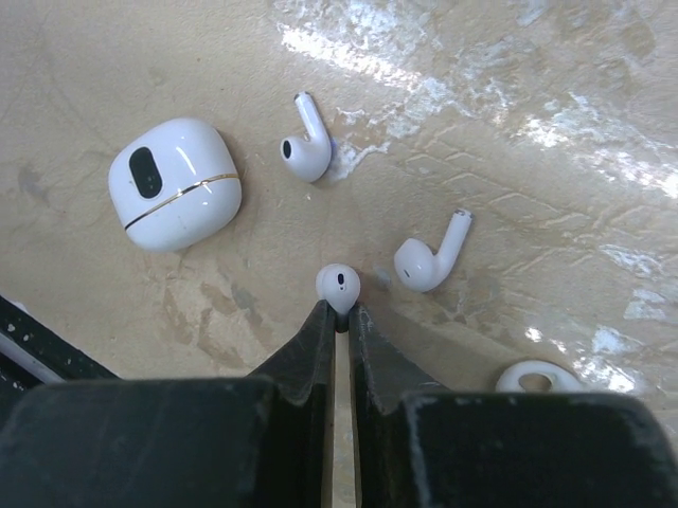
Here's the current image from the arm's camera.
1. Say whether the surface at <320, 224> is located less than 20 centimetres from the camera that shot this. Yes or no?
Yes.
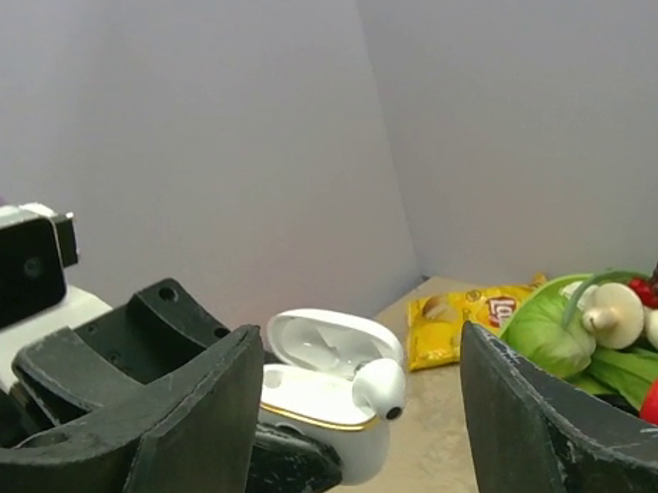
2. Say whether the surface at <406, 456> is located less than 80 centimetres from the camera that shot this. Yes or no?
Yes.
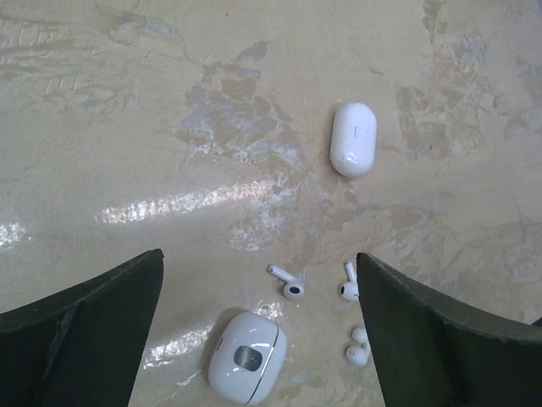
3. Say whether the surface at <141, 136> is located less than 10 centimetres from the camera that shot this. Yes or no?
No.
